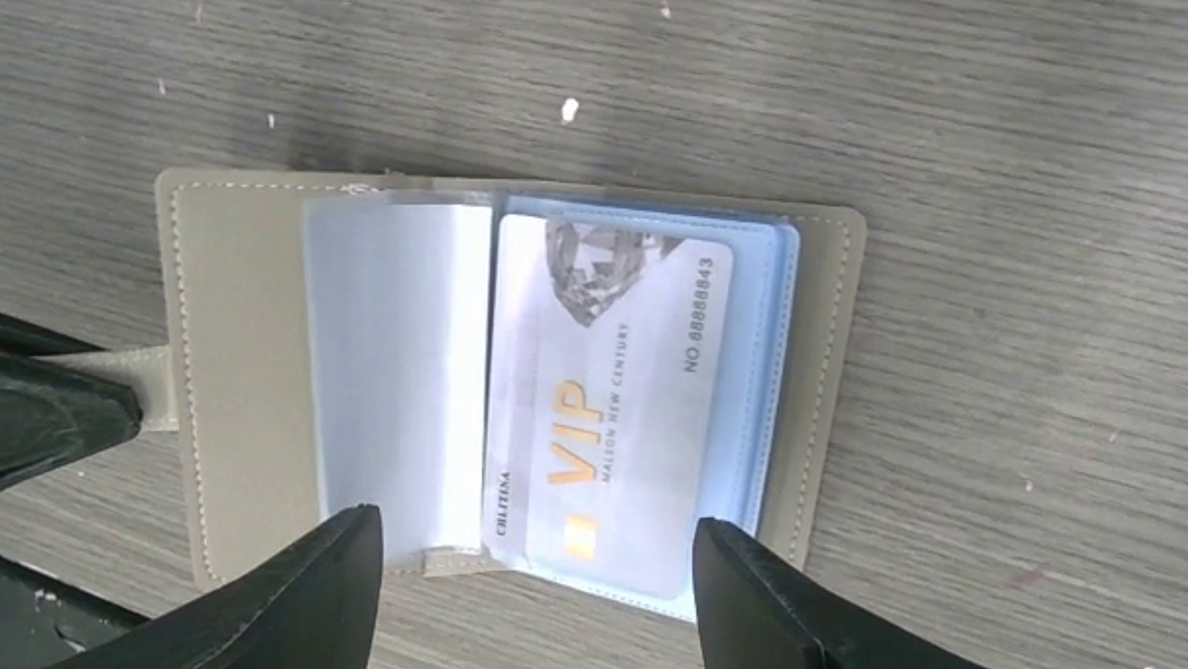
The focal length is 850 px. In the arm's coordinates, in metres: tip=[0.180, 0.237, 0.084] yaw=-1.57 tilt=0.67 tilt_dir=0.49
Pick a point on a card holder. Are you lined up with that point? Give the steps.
Card holder: pixel (231, 211)
Going straight down, the gripper lands at: (614, 446)
Offset right in the picture ≈ -0.078 m
Offset up in the picture ≈ 0.052 m
Picture right, in the arm's axes = (cos(yaw), sin(yaw)) = (cos(-1.57), sin(-1.57)) = (0.001, -1.000)
Picture up, in the arm's axes = (-sin(yaw), cos(yaw)) = (1.000, 0.001)
Move = offset right × picture right + offset up × picture up = -0.078 × (0.001, -1.000) + 0.052 × (1.000, 0.001) = (0.052, 0.078) m
Goal = tip + move = (0.180, 0.237) + (0.052, 0.078) = (0.232, 0.315) m
Length of the move = √(0.052² + 0.078²) = 0.094 m
Lined up (within 0.02 m)? 0.094 ≥ 0.02, so no
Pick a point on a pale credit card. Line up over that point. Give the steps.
Pale credit card: pixel (606, 290)
Going straight down, the gripper lands at: (614, 446)
Offset right in the picture ≈ -0.002 m
Offset up in the picture ≈ 0.036 m
Picture right, in the arm's axes = (cos(yaw), sin(yaw)) = (cos(-1.57), sin(-1.57)) = (0.001, -1.000)
Picture up, in the arm's axes = (-sin(yaw), cos(yaw)) = (1.000, 0.001)
Move = offset right × picture right + offset up × picture up = -0.002 × (0.001, -1.000) + 0.036 × (1.000, 0.001) = (0.036, 0.002) m
Goal = tip + move = (0.180, 0.237) + (0.036, 0.002) = (0.216, 0.239) m
Length of the move = √(0.036² + 0.002²) = 0.036 m
Lined up already (within 0.02 m)? 0.036 ≥ 0.02, so no
